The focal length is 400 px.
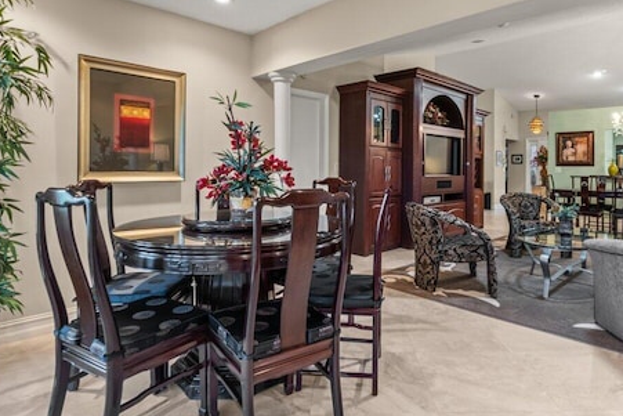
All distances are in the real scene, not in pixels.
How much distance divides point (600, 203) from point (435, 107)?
341 cm

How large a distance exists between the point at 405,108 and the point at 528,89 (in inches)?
206

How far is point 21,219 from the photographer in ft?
10.5

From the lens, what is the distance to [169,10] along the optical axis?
12.1 ft

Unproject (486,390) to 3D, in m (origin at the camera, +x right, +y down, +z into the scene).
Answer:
(0.93, 0.95, 2.07)

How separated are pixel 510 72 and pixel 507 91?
6.63 feet

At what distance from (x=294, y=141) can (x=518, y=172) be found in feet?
31.4

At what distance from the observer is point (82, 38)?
10.9ft

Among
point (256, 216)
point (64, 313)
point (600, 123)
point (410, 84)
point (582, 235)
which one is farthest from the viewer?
point (600, 123)

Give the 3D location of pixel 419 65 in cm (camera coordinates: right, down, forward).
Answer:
(166, -217, 586)

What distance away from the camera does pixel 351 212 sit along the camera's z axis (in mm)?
1673

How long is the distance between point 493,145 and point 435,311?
24.9 ft

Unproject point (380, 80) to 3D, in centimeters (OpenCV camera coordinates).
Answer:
(99, -179, 547)

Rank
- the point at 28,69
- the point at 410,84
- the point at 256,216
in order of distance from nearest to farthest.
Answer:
the point at 256,216 < the point at 28,69 < the point at 410,84

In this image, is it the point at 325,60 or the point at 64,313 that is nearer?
the point at 64,313

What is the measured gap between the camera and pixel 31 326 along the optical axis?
3.24 metres

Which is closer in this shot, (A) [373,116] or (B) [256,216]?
(B) [256,216]

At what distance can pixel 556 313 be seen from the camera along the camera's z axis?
10.1 ft

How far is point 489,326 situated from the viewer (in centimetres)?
289

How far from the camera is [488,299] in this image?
3.46 m

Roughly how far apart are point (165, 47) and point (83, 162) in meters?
1.23

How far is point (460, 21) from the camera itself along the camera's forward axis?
2.48 metres

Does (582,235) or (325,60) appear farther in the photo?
(582,235)
